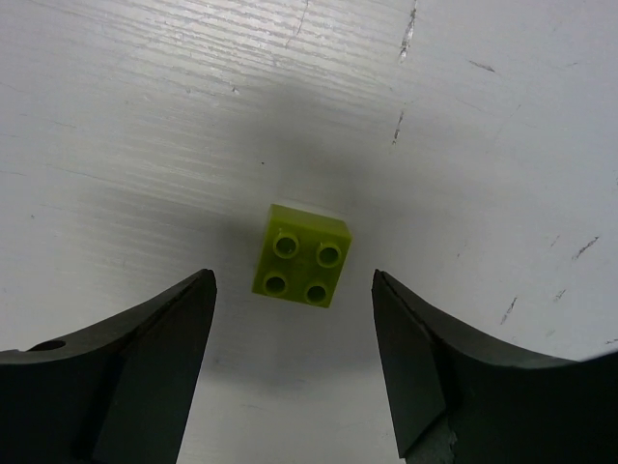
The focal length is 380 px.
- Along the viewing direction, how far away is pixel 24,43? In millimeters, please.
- 127 millimeters
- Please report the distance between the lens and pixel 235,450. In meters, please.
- 0.199 meters
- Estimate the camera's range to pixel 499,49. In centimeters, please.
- 14.0 centimeters
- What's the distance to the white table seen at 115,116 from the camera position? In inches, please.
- 5.4 inches
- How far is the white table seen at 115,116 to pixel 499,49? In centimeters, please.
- 14.5 centimeters
